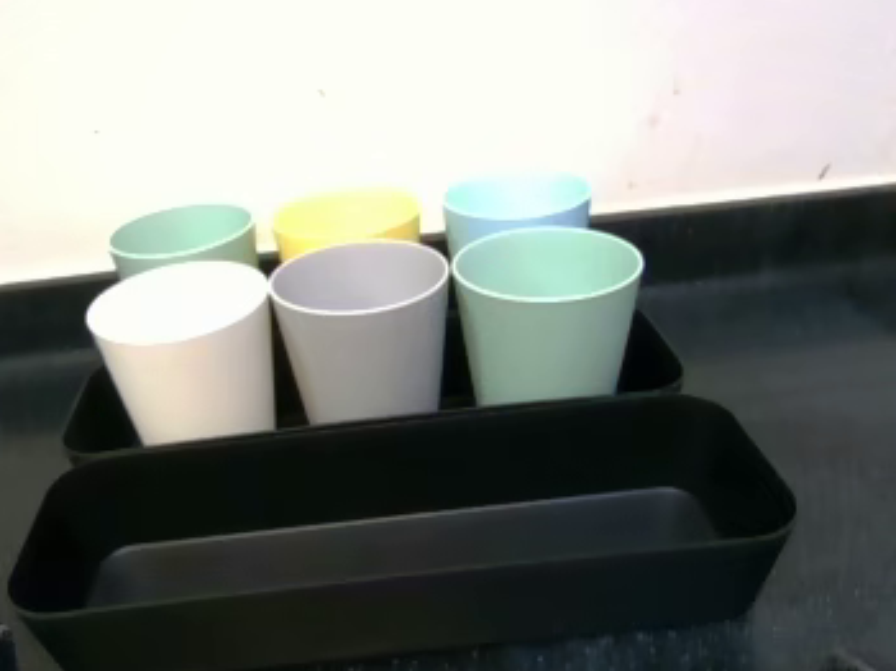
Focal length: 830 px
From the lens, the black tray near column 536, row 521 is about 34.8cm away.
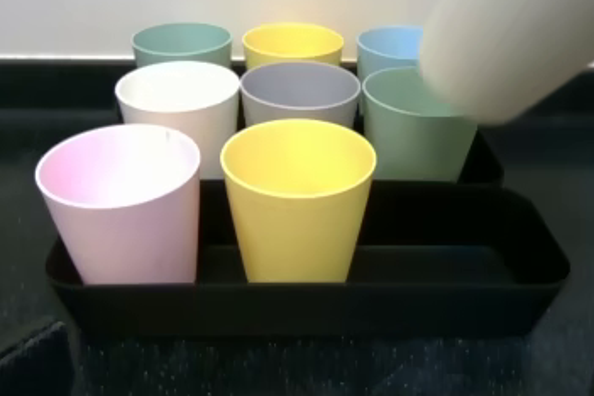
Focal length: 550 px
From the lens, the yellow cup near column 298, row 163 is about 31.1cm away.
